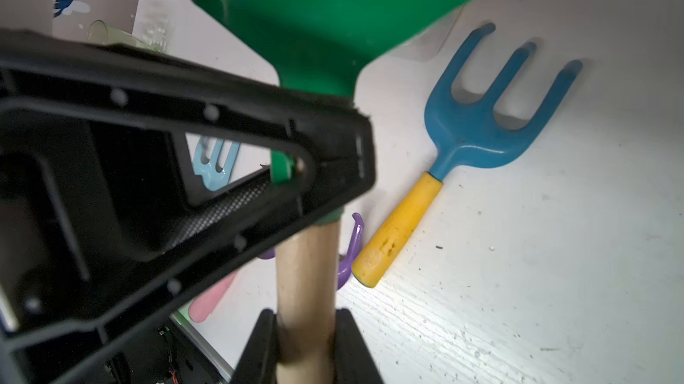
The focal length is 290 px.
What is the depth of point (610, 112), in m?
0.186
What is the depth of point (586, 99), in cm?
19.1
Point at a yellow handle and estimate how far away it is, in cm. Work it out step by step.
Pixel: (391, 236)
Edges: (359, 281), (434, 178)
Apparent size = sqrt((434 - 359)**2 + (281 - 178)**2) = 127 px
Actual size ~ 9.8 cm
Depth = focal length * actual size / apparent size = 290 * 9.8 / 127 = 22.4 cm
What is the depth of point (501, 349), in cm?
21.2
